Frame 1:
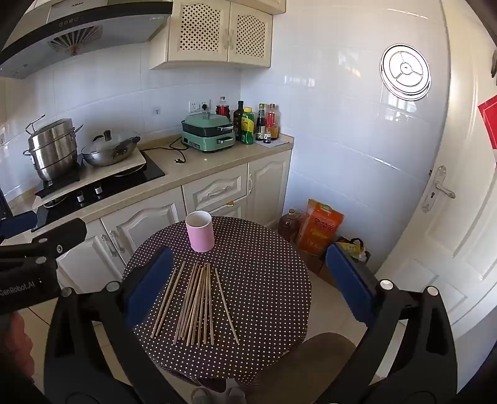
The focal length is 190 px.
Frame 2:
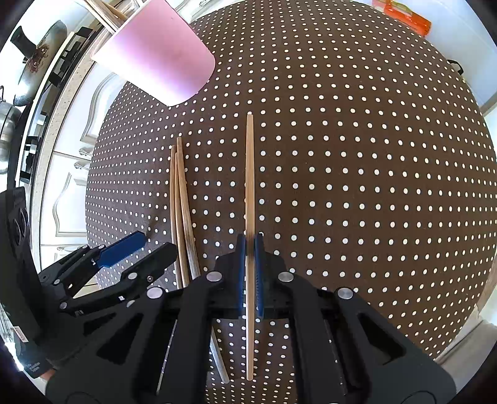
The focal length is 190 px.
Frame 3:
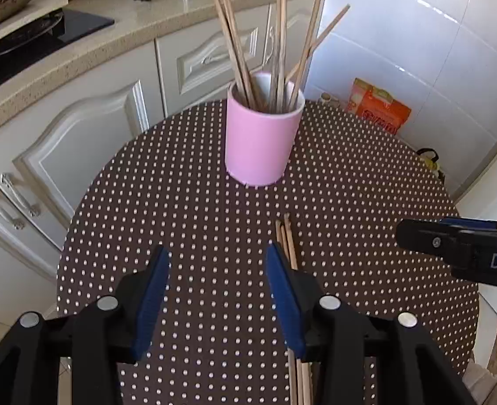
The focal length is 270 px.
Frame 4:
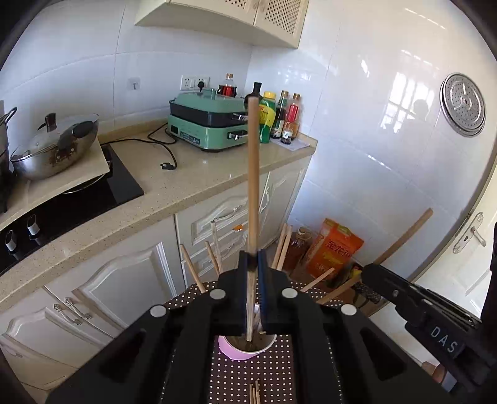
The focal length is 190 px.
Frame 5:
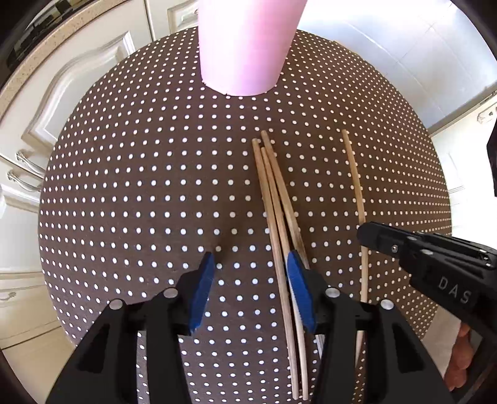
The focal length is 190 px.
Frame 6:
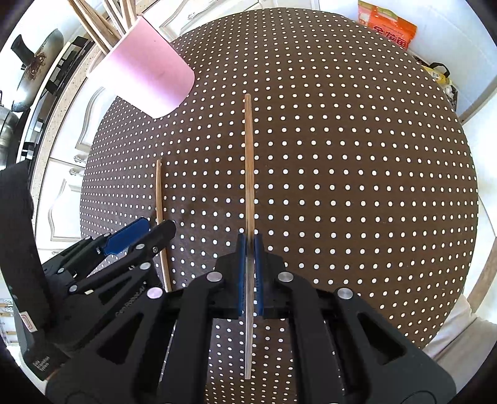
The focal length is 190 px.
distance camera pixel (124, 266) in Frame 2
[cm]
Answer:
20.7cm
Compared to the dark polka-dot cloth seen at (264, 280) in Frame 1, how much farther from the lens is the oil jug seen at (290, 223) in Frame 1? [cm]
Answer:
96.8cm
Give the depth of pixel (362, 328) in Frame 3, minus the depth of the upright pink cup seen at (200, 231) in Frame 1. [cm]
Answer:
-47.6cm
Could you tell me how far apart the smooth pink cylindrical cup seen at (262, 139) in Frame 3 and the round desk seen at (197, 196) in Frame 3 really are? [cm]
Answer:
11.2cm
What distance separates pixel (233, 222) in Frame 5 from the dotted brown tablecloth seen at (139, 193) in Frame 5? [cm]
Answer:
7.9cm
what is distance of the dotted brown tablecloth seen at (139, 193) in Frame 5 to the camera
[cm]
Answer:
13.3cm
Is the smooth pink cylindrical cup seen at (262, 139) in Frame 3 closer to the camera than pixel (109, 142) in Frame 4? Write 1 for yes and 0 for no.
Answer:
1
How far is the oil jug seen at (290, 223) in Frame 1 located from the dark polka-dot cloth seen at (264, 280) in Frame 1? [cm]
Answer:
100.8cm
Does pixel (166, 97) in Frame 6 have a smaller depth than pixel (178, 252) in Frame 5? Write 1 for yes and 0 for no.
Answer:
0
